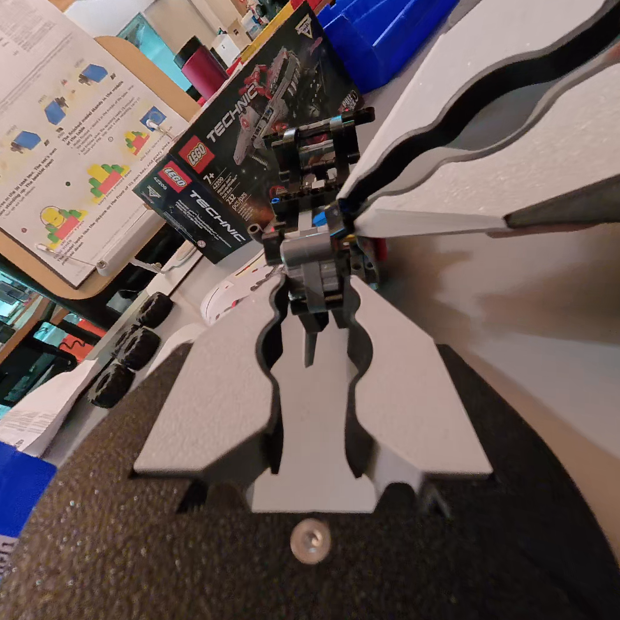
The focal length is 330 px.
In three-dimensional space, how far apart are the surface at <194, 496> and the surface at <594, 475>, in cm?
12.8 centimetres
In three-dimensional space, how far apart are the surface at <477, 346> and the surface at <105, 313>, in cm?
94.3 centimetres
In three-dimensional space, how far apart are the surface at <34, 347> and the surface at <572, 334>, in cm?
204.2 centimetres
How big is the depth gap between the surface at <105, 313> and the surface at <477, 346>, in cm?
71.5 centimetres
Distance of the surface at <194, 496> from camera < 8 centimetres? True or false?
true
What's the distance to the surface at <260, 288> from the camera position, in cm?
12.2 centimetres
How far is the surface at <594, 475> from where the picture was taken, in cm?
10.9 centimetres
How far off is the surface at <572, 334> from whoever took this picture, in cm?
13.8 centimetres
